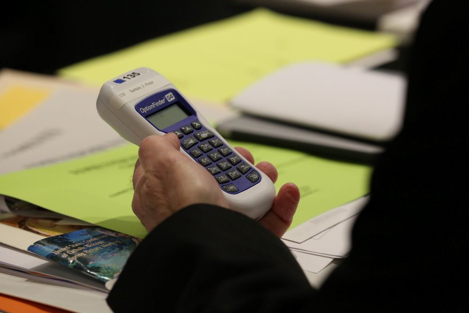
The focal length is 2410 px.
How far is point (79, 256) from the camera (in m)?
1.861
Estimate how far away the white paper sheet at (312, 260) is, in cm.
187.8
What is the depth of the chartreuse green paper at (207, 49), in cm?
260.7
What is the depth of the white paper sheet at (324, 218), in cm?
193.6
